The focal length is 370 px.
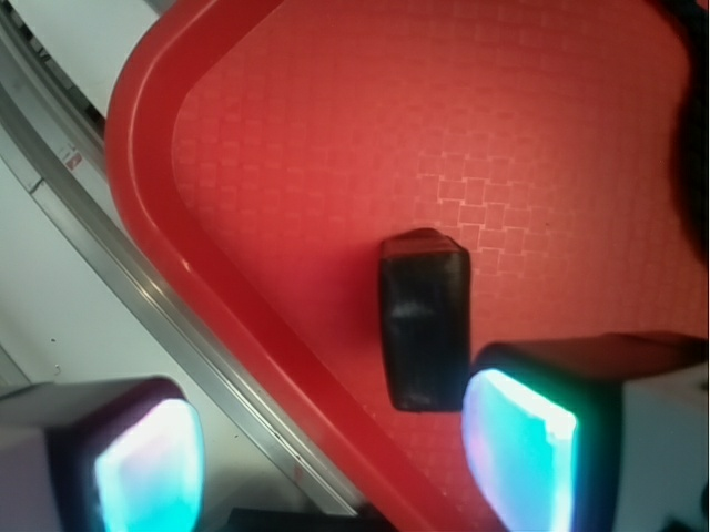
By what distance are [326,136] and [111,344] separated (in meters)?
0.14

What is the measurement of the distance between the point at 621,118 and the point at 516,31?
0.179 feet

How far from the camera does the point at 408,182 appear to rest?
14.2 centimetres

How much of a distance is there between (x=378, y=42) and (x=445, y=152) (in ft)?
0.16

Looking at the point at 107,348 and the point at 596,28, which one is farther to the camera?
the point at 107,348

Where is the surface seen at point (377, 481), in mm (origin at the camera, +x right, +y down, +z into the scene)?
(15, 76, 129)

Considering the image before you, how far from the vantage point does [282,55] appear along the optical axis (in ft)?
0.45

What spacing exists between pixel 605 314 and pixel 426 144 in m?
0.10

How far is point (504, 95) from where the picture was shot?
0.450ft

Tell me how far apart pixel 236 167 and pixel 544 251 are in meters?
0.13

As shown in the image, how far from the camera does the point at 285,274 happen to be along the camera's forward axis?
146 mm

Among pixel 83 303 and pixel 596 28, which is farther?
pixel 83 303

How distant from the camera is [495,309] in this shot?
5.72 inches

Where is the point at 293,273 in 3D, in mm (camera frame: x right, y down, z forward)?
(-17, 1, 146)

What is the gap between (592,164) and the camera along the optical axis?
0.14m

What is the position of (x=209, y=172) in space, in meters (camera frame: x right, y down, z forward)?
(-0.050, -0.039, 0.142)

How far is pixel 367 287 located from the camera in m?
0.15

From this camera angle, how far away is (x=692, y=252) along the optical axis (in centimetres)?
14.1

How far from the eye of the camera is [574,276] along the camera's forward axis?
144 mm

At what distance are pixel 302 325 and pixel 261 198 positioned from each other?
53mm
